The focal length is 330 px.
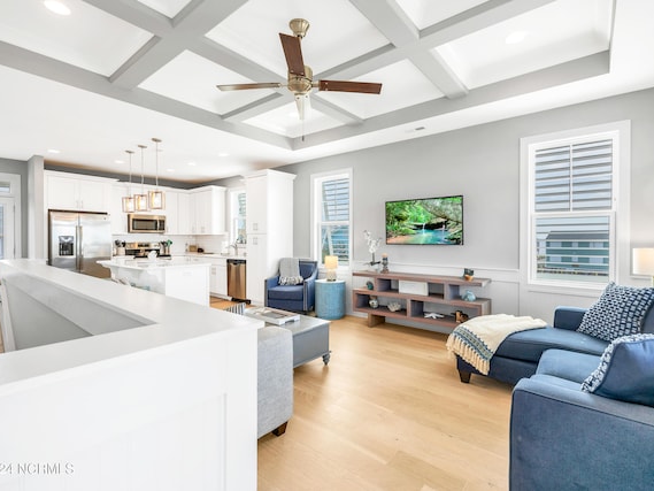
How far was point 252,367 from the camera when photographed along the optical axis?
40.2 inches

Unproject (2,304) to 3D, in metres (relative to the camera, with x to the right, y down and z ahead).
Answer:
(-2.83, 0.51, 3.00)

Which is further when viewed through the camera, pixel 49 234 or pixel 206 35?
pixel 49 234

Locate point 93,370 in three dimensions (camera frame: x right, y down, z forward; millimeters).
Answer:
(-488, 263, 711)

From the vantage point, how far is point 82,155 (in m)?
5.41

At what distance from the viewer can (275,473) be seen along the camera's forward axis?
5.72 ft

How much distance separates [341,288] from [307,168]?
2.16 meters

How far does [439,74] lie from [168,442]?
3.26 metres

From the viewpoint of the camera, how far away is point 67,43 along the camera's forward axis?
2788 mm

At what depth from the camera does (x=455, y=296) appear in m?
3.96

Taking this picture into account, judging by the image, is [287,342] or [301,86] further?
[301,86]

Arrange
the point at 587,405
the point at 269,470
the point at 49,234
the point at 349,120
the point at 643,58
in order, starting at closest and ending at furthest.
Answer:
the point at 587,405 → the point at 269,470 → the point at 643,58 → the point at 349,120 → the point at 49,234

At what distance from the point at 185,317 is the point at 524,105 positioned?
3.73 m

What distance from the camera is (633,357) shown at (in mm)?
1195

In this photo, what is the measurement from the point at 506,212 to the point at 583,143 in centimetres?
98

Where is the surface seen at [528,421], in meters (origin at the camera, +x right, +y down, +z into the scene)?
(0.83, 0.72, 1.32)

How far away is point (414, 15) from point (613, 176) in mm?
2494

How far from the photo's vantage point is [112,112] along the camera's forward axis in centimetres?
356

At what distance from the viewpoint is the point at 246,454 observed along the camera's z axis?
103 centimetres

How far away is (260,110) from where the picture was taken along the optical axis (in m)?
3.85

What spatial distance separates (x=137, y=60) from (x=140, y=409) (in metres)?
2.98

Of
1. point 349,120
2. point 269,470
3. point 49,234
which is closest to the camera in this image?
point 269,470

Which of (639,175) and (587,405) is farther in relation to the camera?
(639,175)
